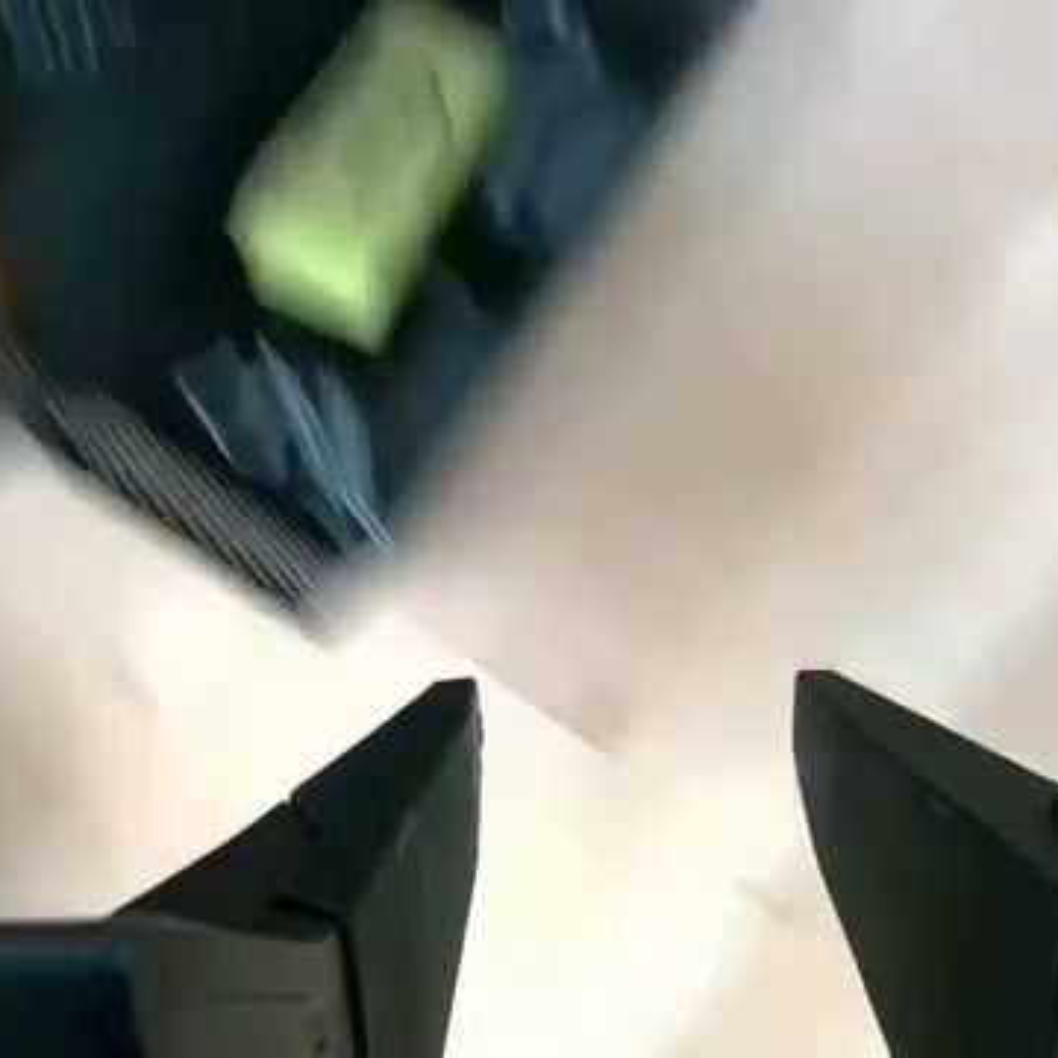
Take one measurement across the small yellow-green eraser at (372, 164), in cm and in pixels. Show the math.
Real span ≈ 2.8 cm
Edges: (286, 118), (452, 207)
Apparent span = √((452 - 286)² + (207 - 118)²) = 188 px
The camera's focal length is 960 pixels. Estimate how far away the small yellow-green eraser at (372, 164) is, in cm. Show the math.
Distance from the camera = focal length × real span / apparent span = 960 × 2.8 / 188 = 14.3 cm
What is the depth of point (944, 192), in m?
0.156
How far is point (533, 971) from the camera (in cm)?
19.9
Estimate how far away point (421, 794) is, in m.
0.076
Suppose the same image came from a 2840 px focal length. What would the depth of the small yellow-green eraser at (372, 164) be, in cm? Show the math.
Distance from the camera = focal length × real span / apparent span = 2840 × 2.8 / 188 = 42.3 cm
